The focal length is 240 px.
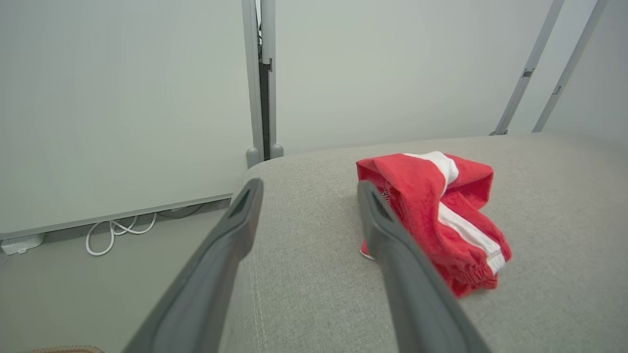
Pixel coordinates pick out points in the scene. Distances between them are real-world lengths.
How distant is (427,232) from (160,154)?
70.6cm

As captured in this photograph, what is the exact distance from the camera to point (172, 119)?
2.069ft

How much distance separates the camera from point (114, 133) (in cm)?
59.5

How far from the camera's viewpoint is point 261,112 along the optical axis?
710 millimetres

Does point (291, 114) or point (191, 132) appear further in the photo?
point (291, 114)

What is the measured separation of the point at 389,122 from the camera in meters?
0.875

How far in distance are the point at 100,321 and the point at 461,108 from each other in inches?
52.03

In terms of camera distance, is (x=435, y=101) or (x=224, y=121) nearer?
(x=224, y=121)

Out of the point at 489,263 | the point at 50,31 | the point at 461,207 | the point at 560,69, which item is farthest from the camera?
the point at 560,69

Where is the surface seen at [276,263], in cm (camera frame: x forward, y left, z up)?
(28.5, 4.1, -10.5)

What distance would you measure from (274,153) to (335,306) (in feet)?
2.003

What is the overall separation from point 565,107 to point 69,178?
64.35 inches

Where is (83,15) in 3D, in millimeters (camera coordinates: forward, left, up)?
(457, 465, 327)

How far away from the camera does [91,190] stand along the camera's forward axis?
647 mm

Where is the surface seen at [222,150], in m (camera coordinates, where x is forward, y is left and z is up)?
(0.728, 0.269, 0.076)

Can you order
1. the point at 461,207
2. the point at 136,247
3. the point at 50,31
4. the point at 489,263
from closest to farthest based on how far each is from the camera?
the point at 489,263 < the point at 461,207 < the point at 50,31 < the point at 136,247

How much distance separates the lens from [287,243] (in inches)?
11.94

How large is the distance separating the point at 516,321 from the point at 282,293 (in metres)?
0.233

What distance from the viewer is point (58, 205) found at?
24.91 inches

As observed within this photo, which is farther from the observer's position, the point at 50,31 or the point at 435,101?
the point at 435,101

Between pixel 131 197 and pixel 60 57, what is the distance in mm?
388

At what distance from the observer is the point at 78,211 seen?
66.2 centimetres

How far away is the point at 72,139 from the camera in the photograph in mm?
566
